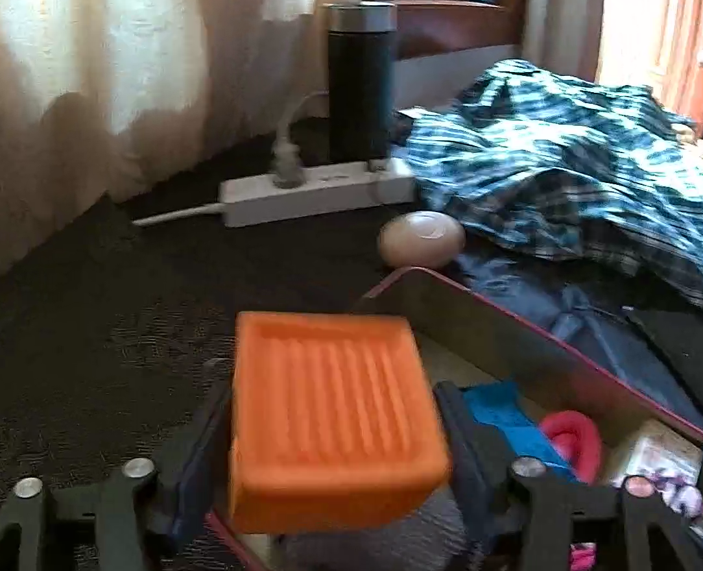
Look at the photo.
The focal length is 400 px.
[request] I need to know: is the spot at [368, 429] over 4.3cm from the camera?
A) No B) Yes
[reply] B
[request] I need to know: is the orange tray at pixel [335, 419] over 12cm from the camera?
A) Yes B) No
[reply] B
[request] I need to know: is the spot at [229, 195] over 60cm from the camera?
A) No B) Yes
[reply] A
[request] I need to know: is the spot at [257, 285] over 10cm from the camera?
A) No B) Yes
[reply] B
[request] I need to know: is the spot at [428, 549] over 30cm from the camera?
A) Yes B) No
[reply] B
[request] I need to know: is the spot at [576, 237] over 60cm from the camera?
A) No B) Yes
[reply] A
